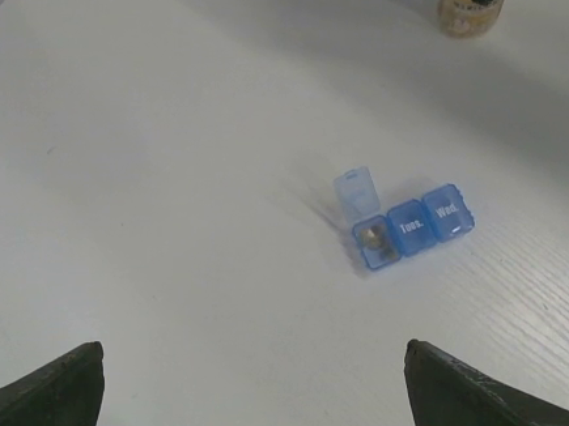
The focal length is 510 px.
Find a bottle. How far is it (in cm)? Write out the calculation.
Position in the image: (463, 17)
Edges: (439, 0), (496, 19)
Apparent size = √((496 − 439)² + (19 − 0)²) = 60 px
True size ≈ 4.9 cm
Depth = focal length × true size / apparent size = 510 × 4.9 / 60 = 41.6 cm
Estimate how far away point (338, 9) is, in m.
0.455
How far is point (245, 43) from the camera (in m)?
0.470
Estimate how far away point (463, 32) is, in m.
0.416
